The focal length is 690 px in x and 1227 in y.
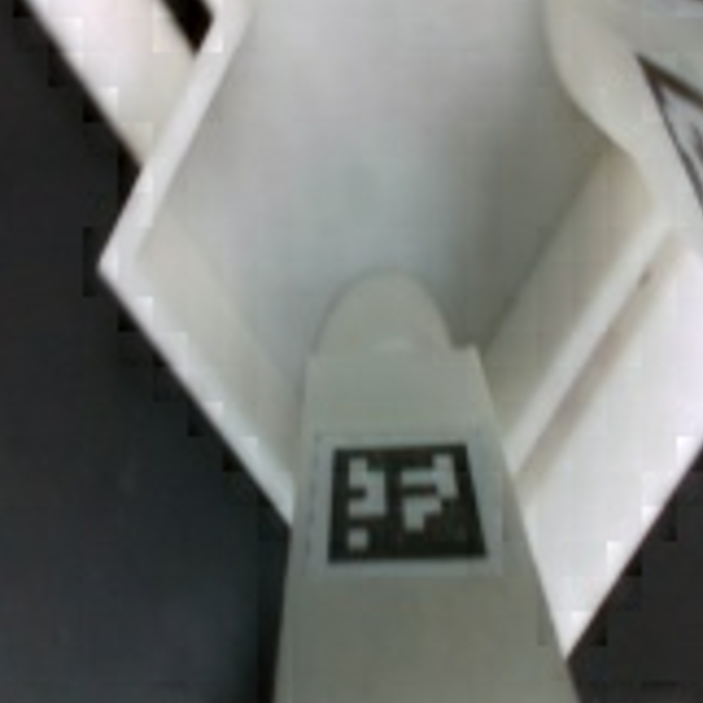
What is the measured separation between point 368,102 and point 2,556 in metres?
0.101

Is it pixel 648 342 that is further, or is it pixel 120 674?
pixel 120 674

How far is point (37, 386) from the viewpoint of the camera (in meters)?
0.152

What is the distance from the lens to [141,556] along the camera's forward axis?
0.161 metres

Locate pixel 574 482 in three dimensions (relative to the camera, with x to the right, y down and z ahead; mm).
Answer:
(44, 15, 134)

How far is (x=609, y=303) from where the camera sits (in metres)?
0.128

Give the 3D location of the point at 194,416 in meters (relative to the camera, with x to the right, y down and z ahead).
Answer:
(-0.035, 0.008, 0.155)

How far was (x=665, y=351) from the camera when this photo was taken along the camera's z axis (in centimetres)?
12.9

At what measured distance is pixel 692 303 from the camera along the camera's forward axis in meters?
0.128

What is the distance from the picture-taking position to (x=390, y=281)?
0.149 metres

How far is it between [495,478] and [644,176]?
0.162 ft

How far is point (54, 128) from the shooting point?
0.465ft

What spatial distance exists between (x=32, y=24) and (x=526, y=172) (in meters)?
0.101

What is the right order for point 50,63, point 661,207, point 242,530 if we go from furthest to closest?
point 242,530, point 50,63, point 661,207

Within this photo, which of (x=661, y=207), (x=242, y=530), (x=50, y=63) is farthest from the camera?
(x=242, y=530)

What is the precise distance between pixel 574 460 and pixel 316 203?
0.060 m

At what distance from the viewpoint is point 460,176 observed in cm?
14.7

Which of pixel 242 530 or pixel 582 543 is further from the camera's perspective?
pixel 242 530

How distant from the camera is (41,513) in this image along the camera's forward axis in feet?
0.516

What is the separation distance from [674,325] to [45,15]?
0.388 ft

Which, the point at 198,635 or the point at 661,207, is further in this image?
the point at 198,635

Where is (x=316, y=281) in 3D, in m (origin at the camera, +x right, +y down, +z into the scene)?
(-0.008, -0.008, 0.149)
